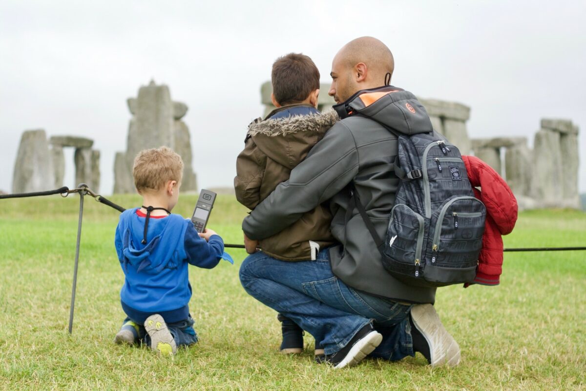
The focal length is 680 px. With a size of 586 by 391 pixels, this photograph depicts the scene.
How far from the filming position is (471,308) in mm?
6156

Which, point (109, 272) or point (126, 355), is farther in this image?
point (109, 272)

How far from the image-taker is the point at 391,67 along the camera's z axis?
3865mm

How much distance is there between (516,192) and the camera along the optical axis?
26.7m

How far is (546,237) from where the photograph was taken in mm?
11758

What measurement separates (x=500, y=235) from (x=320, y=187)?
3.26 feet

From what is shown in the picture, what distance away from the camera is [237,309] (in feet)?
18.4

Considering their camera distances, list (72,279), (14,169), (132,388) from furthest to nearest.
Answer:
(14,169) > (72,279) > (132,388)

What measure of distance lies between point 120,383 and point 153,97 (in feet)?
56.6

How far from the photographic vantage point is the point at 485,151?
2711 cm

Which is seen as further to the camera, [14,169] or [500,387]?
[14,169]

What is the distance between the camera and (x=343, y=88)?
385 centimetres

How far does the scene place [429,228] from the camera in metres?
3.31

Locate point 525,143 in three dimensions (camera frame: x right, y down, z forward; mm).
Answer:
(9293, -2077, 27297)

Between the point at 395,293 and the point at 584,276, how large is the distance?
5.55 meters

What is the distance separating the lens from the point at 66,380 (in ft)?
10.8

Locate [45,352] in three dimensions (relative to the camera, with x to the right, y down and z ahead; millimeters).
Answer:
(-1387, 878, 3834)

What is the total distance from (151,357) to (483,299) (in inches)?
155

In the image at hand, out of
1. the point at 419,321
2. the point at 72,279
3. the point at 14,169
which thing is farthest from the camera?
the point at 14,169

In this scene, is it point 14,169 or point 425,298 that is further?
point 14,169

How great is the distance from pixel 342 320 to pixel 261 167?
3.06ft

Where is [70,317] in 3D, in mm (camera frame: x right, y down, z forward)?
(-1471, 804, 4512)

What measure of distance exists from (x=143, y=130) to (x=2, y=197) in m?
15.8
